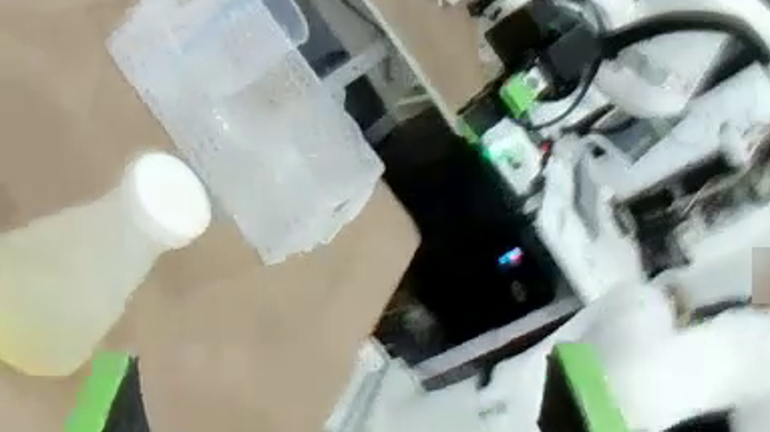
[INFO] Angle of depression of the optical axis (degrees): 26 degrees
